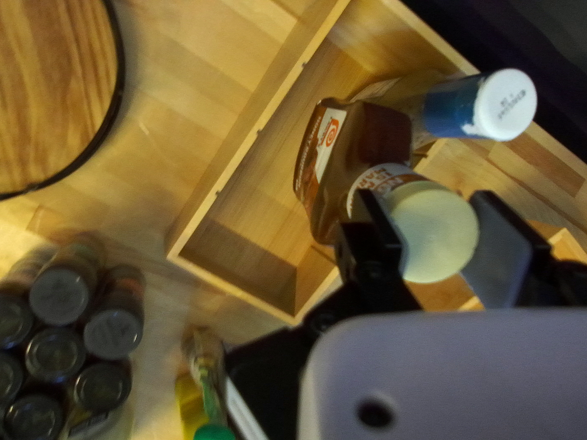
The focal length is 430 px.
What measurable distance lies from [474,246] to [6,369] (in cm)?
33.1

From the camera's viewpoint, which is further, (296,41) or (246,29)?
(246,29)

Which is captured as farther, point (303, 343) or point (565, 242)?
point (565, 242)

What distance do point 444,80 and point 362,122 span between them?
128 millimetres

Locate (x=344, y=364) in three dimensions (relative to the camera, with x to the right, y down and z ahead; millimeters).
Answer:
(10, 28, 84)

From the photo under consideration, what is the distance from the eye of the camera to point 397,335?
90 millimetres

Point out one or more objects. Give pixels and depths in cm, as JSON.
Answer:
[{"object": "brown bottle", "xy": [369, 138], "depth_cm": 22.0}, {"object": "white-capped blue bottle", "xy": [452, 108], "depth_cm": 28.6}]

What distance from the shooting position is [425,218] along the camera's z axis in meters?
0.157

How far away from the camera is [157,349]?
450mm

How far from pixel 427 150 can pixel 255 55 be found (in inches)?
7.49

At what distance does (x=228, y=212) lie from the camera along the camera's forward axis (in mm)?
437

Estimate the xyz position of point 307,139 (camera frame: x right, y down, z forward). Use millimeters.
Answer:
(9, -55, 292)

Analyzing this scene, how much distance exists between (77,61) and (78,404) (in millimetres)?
284

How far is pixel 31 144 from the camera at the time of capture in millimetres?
353

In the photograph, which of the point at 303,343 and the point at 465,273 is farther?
the point at 465,273

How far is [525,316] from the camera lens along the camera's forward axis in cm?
9.6

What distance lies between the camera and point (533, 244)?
134 millimetres

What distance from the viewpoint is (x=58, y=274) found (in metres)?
0.300
